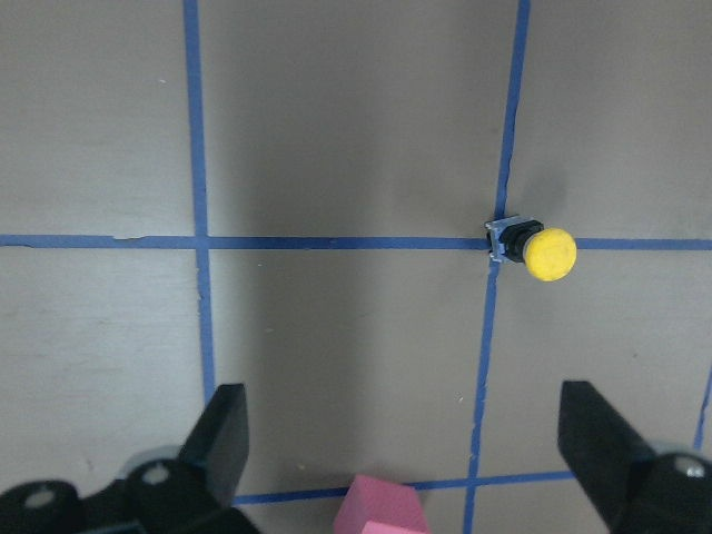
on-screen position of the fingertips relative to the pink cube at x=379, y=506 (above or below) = above
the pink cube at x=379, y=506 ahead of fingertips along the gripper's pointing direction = 0.252 m
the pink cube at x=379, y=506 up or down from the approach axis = down
